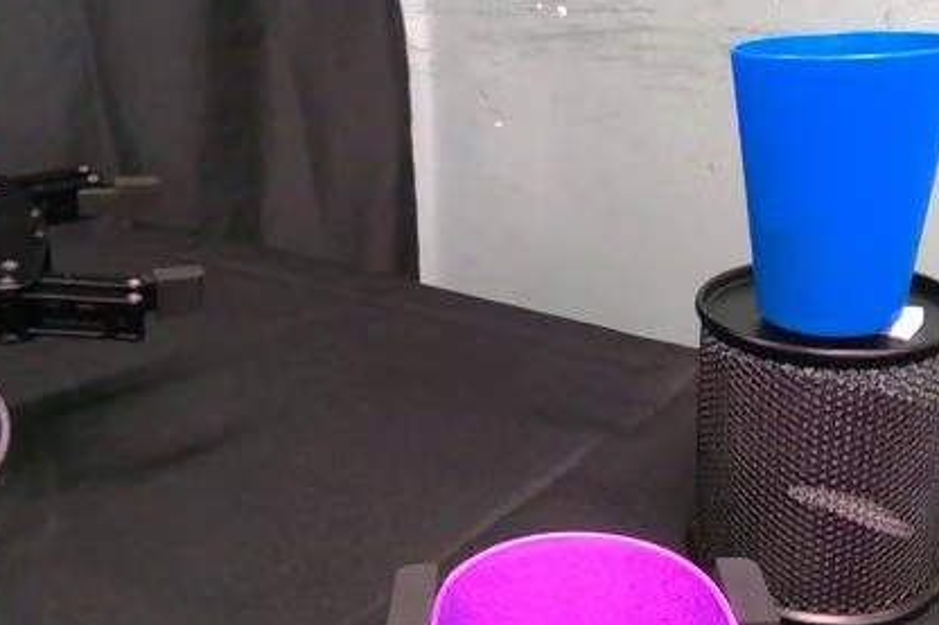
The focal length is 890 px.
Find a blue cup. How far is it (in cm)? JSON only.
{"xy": [840, 109], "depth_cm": 22.8}
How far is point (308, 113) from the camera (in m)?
0.932
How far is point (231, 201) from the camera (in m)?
0.911
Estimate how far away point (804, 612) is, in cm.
28.4
